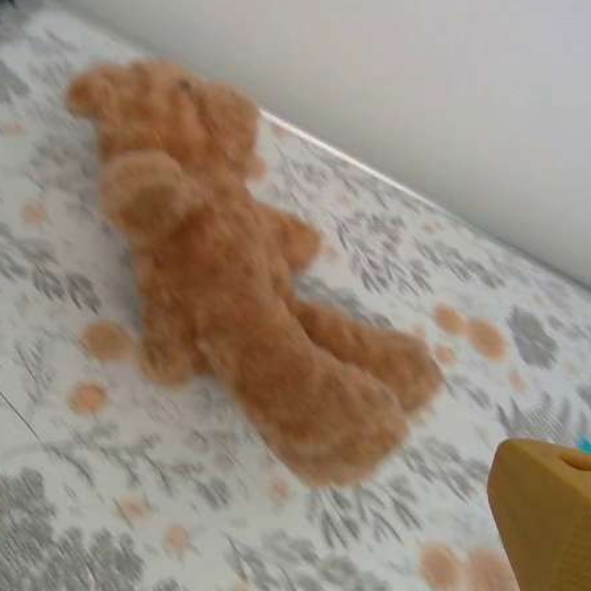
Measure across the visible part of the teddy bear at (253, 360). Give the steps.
True span ≈ 19.1 cm
Endpoints: (105, 164), (347, 484)
Span in pixels = √((347 − 105)² + (484 − 164)²) = 401 px
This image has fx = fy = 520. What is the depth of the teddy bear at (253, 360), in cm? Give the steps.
Distance = focal length × true span / span in pixels = 520 × 19.1 / 401 = 24.8 cm
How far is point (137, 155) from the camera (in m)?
0.25
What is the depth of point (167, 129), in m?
0.32
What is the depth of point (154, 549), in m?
0.28
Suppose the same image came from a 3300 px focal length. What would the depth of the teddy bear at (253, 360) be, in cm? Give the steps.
Distance = focal length × true span / span in pixels = 3300 × 19.1 / 401 = 157.2 cm
